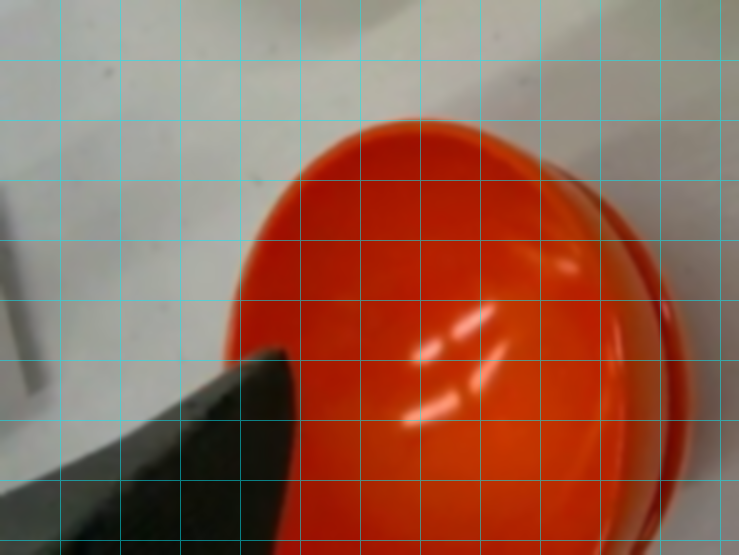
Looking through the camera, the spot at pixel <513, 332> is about 27.2 cm away.
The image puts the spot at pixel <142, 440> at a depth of 12.0 cm.
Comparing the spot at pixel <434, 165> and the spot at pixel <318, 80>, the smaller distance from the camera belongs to the spot at pixel <434, 165>.
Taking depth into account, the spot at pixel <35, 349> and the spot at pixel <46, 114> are 7.9 cm apart.
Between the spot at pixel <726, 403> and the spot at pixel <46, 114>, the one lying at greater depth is the spot at pixel <46, 114>.
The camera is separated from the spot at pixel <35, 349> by 39.3 cm.
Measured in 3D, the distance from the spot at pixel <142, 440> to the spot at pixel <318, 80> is 23.2 cm.
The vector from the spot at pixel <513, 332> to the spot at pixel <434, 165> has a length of 5.2 cm.
